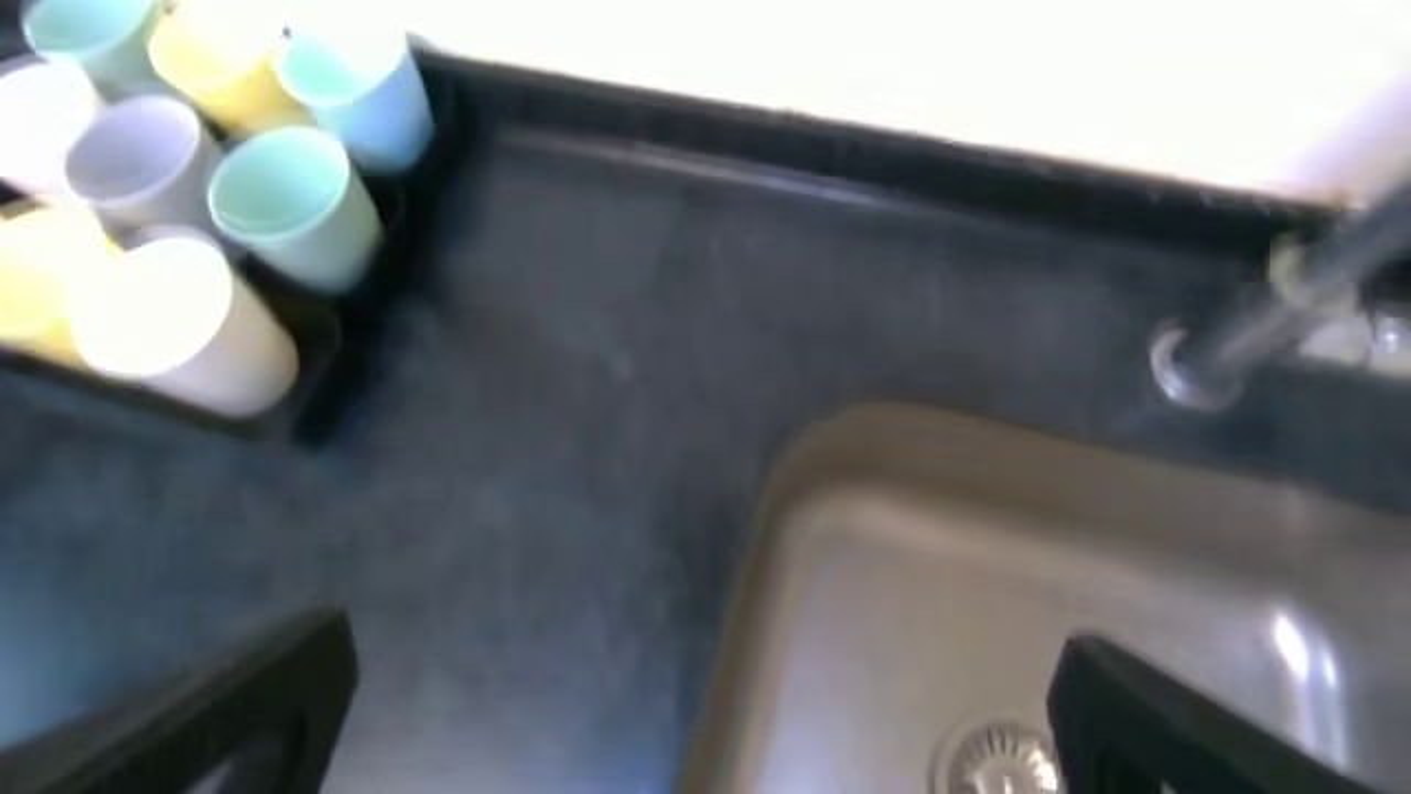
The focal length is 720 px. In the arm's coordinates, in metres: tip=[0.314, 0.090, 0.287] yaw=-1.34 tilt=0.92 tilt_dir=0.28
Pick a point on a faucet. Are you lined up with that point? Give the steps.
Faucet: at (1213, 353)
Going straight down, the gripper lands at: (737, 711)
Offset right in the picture ~ 0.251 m
Offset up in the picture ~ 0.179 m
Picture right, in the arm's axes = (cos(yaw), sin(yaw)) = (cos(-1.34), sin(-1.34)) = (0.229, -0.973)
Picture up, in the arm's axes = (-sin(yaw), cos(yaw)) = (0.973, 0.229)
Move = offset right * picture right + offset up * picture up = 0.251 * (0.229, -0.973) + 0.179 * (0.973, 0.229) = (0.232, -0.203) m
Target = tip + move = (0.314, 0.090) + (0.232, -0.203) = (0.546, -0.113) m
Distance to move = sqrt(0.232**2 + (-0.203)**2) = 0.308 m
Lined up (within 0.02 m)? 0.308 >= 0.02, so no
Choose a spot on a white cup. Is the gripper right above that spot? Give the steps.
White cup: at (179, 331)
Going straight down, the gripper lands at: (737, 711)
Offset right in the picture ~ -0.281 m
Offset up in the picture ~ 0.166 m
Picture right, in the arm's axes = (cos(yaw), sin(yaw)) = (cos(-1.34), sin(-1.34)) = (0.229, -0.973)
Picture up, in the arm's axes = (-sin(yaw), cos(yaw)) = (0.973, 0.229)
Move = offset right * picture right + offset up * picture up = -0.281 * (0.229, -0.973) + 0.166 * (0.973, 0.229) = (0.097, 0.311) m
Target = tip + move = (0.314, 0.090) + (0.097, 0.311) = (0.411, 0.401) m
Distance to move = sqrt(0.097**2 + 0.311**2) = 0.326 m
Lined up (within 0.02 m)? 0.326 >= 0.02, so no
